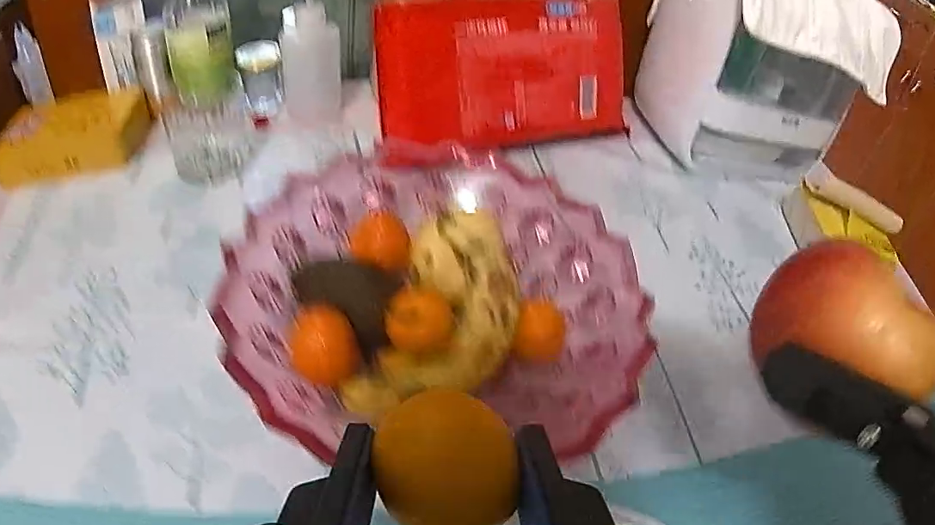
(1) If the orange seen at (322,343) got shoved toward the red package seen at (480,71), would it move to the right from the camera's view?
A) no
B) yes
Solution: B
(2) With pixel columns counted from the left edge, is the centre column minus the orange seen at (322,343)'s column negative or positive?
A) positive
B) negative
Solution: A
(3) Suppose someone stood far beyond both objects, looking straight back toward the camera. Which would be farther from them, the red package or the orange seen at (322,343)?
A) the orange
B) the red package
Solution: A
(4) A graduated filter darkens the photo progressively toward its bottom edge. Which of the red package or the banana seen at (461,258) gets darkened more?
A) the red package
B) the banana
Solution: B
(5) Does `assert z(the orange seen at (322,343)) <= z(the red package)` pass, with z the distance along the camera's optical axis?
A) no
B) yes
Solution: B
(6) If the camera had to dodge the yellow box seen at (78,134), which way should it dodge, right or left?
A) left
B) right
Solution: B
